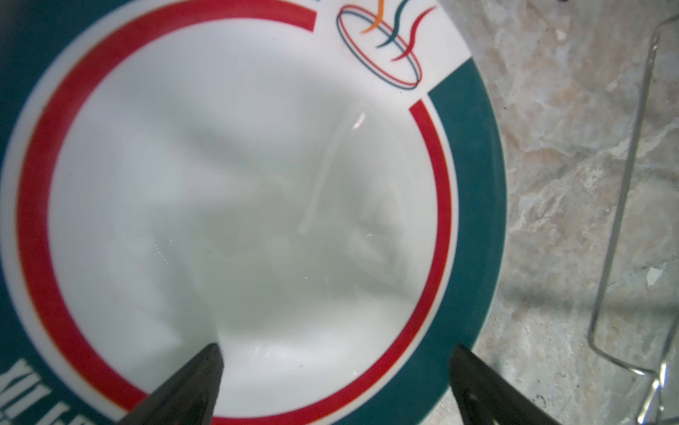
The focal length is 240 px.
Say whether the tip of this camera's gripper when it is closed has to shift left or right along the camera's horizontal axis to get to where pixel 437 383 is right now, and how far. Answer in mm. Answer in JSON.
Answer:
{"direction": "right", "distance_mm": 47}

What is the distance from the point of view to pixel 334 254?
4.19 inches

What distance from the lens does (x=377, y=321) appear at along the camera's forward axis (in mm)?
113

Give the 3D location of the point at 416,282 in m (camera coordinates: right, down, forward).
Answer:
(0.039, 0.029, 0.115)

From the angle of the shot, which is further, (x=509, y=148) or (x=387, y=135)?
(x=509, y=148)

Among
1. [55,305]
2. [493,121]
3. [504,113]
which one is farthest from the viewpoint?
[504,113]

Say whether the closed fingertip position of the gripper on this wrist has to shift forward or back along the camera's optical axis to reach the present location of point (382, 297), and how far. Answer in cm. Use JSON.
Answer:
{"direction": "forward", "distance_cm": 1.9}

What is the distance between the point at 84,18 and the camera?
0.070 meters

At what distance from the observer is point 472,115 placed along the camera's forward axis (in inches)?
4.01

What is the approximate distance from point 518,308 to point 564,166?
0.290 feet

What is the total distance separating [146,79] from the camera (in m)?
0.081

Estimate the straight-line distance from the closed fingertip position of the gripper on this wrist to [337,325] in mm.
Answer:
16

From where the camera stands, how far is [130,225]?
0.276 feet

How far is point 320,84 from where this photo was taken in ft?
0.320

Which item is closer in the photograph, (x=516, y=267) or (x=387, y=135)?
(x=387, y=135)

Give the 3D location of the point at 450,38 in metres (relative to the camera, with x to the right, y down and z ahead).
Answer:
(0.045, -0.066, 0.094)

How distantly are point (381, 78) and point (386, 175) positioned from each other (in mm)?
38

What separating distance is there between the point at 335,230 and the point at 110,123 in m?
0.087

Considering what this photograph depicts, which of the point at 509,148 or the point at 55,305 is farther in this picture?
the point at 509,148

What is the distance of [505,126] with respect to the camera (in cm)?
13.4

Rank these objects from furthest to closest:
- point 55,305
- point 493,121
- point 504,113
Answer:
point 504,113
point 493,121
point 55,305

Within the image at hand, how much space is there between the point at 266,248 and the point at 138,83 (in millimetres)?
69

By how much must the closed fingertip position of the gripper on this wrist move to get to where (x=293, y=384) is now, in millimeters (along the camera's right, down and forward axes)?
(-18, 17, 11)

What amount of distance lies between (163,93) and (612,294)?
11.51 inches

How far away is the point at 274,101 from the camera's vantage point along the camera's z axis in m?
0.094

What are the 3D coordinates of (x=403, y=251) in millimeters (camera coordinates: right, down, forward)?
(32, 15, 114)

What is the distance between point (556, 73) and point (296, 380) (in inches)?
8.34
